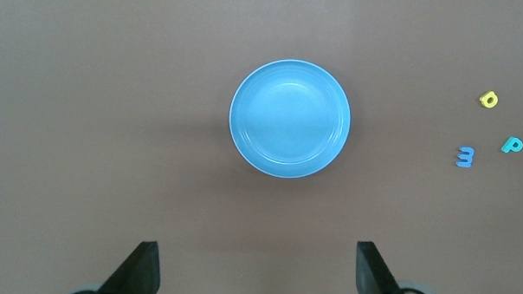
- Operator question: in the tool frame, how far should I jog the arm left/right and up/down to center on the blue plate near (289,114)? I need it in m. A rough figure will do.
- The in-plane displacement from the gripper axis to the blue plate near (289,114) amounts to 0.03 m to the right and 0.04 m up.
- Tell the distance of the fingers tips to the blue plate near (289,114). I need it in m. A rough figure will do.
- The separation between the fingertips and the blue plate near (289,114) measures 0.41 m.
